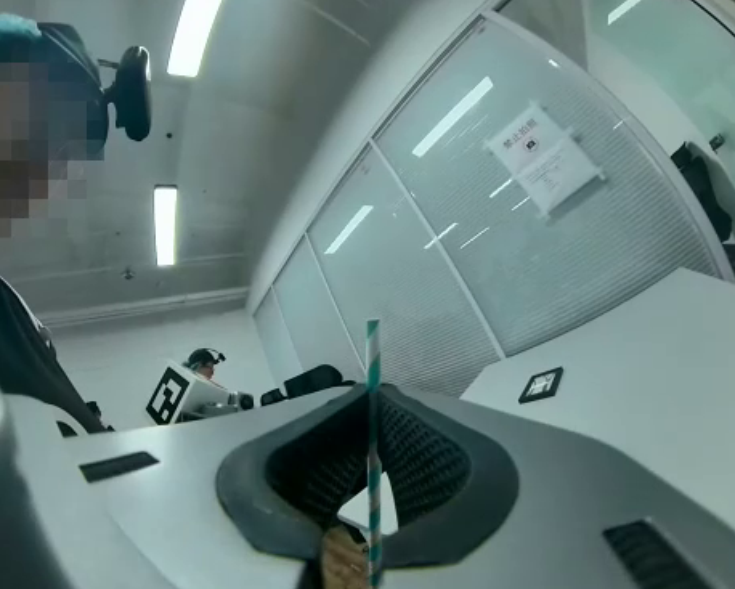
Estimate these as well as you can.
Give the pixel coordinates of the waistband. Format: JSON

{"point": null}

At which pixel can you see a straw, and how far away, in m? Format: JSON

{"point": [373, 446], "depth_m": 0.11}

How long would a straight line from the spot at pixel (320, 79) to the spot at pixel (462, 264) be? (Unit: m) Format: JSON

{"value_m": 2.10}

